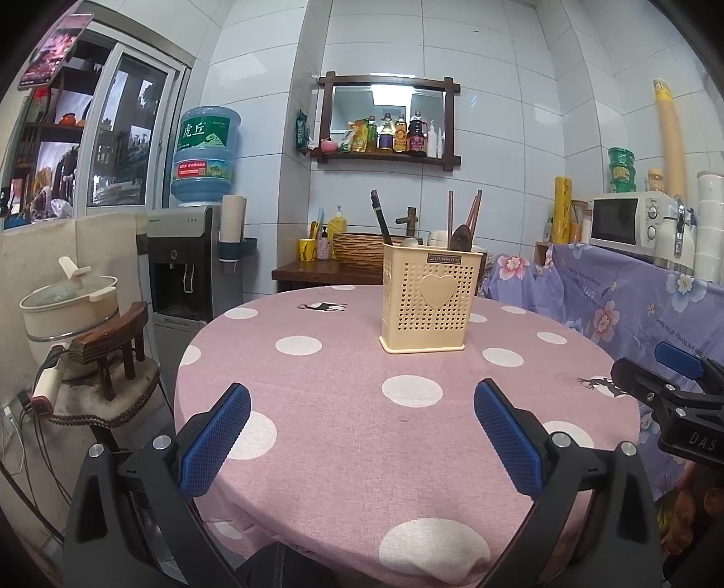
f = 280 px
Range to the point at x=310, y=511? 14.8 centimeters
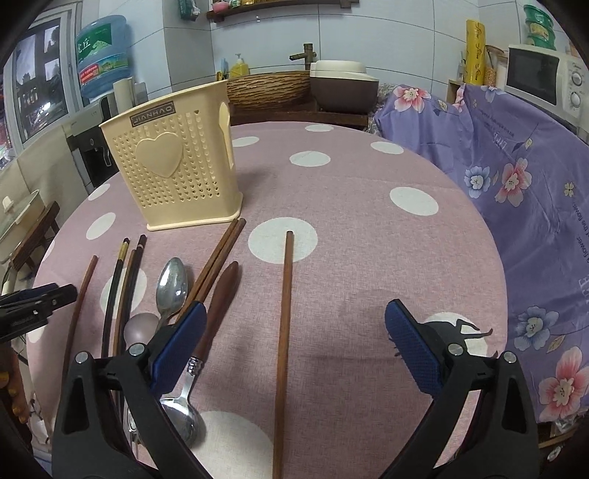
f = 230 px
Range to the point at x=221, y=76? 94.2 centimeters
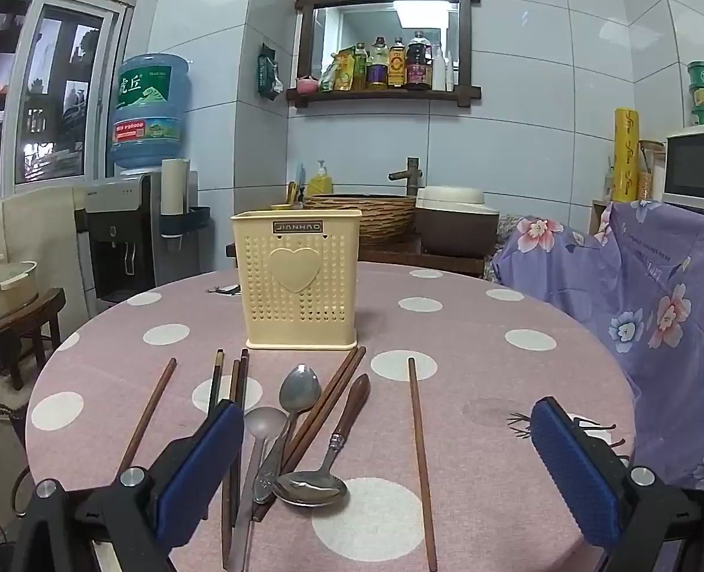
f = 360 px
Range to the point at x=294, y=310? 40.1 centimeters
